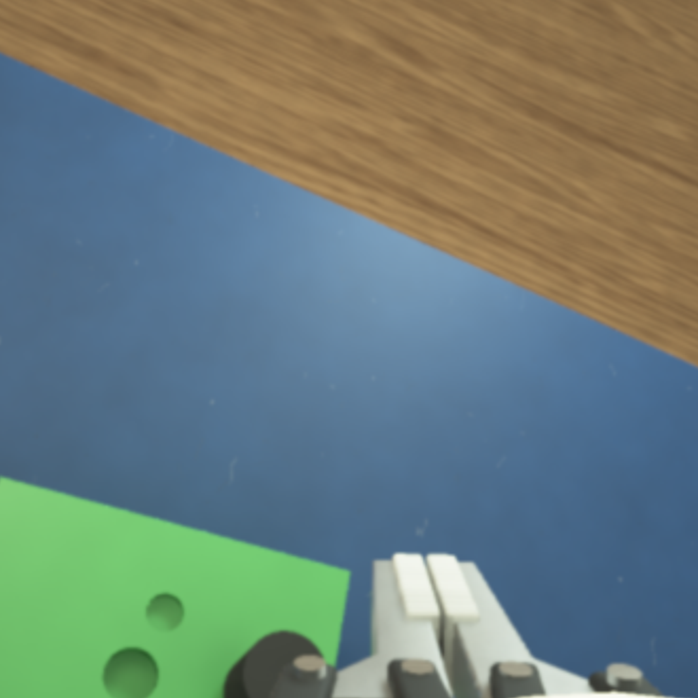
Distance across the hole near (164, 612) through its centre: 16 millimetres
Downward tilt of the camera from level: 55°
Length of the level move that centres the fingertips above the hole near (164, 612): 53 millimetres
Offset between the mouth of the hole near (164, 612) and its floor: 5 millimetres
